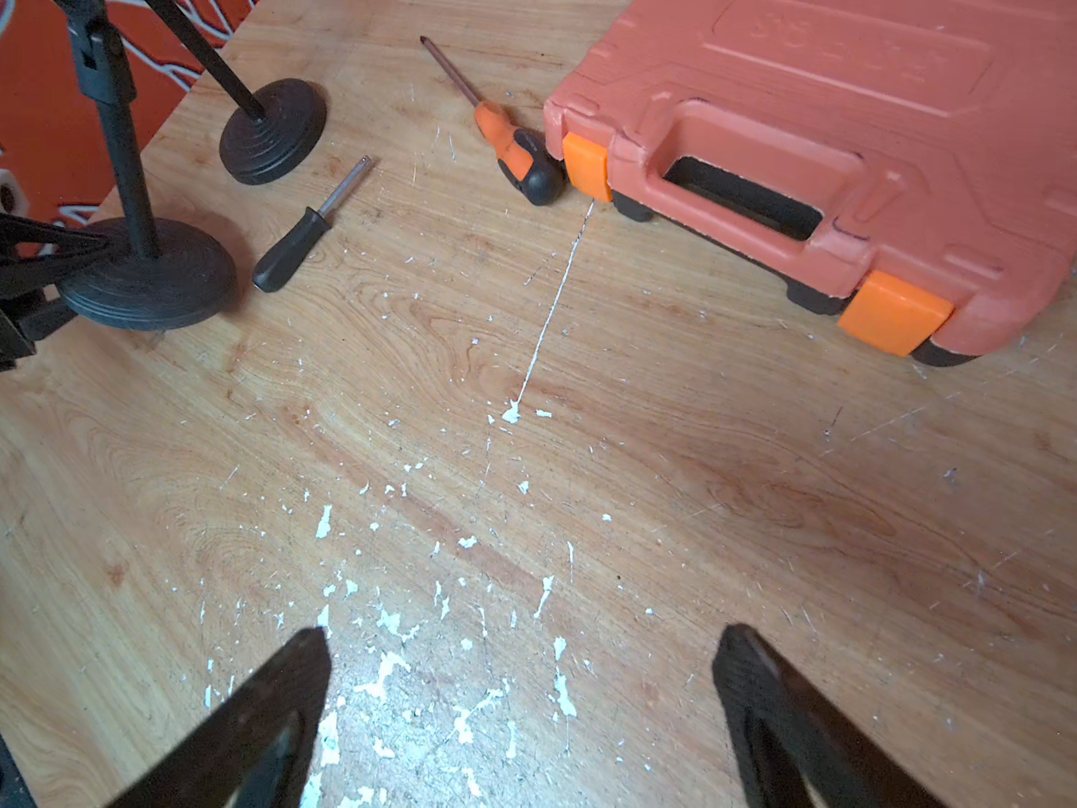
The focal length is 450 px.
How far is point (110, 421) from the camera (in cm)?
39.0
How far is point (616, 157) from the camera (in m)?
0.270
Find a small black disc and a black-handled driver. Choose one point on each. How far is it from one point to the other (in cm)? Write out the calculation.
Small black disc: at (263, 147), depth: about 43.5 cm
Black-handled driver: at (276, 267), depth: about 37.6 cm
Gap in the image plane: about 13.2 cm
Depth gap = 43.5 - 37.6 = 5.9 cm
Distance = sqrt(gap in the image plane^2 + depth gap^2) = sqrt(13.2^2 + 5.9^2) = 14.5 cm
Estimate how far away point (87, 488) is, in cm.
37.1
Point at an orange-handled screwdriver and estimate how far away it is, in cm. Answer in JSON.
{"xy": [528, 166], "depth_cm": 31.0}
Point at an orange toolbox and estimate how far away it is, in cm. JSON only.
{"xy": [905, 149], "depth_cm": 21.4}
